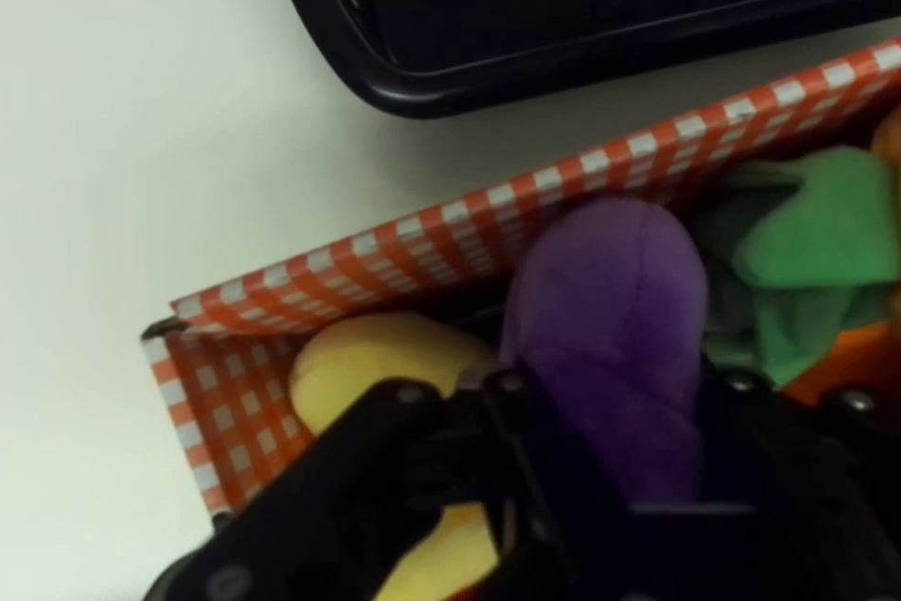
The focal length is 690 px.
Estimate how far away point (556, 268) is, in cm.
14.5
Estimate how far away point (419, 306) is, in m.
0.212
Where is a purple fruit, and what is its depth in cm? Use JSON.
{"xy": [611, 292], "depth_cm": 13.8}
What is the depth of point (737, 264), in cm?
14.1
